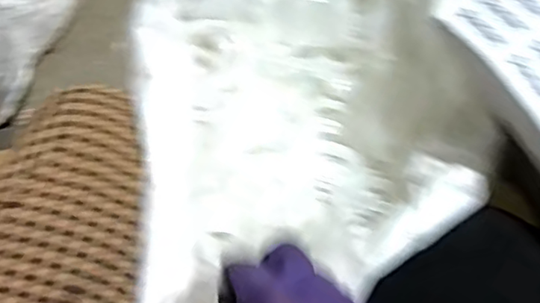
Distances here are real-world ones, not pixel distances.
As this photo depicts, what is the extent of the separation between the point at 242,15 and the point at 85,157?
205 mm

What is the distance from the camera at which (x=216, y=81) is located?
53.7cm

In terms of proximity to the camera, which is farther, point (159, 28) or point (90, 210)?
point (159, 28)

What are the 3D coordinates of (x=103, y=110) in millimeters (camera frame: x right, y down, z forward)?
(-135, -33, 463)

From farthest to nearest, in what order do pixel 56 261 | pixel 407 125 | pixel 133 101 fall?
pixel 407 125 > pixel 133 101 > pixel 56 261

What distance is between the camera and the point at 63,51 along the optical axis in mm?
1044

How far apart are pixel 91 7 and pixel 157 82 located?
66.4 cm

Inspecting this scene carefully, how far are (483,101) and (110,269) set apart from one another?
32.1 cm

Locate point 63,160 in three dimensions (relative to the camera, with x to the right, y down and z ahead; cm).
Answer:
(-15.7, 0.7, 43.6)

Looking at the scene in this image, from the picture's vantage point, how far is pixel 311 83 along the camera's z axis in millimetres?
583

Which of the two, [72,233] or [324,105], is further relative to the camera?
[324,105]

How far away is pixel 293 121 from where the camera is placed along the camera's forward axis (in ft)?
1.831

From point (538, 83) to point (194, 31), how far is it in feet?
0.897

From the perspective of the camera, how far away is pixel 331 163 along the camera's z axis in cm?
55.7

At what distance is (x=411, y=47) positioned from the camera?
530 mm

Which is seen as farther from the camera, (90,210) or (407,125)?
(407,125)

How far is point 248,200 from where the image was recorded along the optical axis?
0.519m

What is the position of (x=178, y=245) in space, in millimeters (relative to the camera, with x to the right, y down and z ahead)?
(-76, 76, 481)

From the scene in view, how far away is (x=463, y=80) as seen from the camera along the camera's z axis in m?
0.505

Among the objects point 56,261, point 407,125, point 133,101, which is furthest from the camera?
point 407,125

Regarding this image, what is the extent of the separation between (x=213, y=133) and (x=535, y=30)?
24.9cm

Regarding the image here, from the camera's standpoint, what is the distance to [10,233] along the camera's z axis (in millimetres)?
411

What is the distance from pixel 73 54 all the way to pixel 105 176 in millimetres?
680
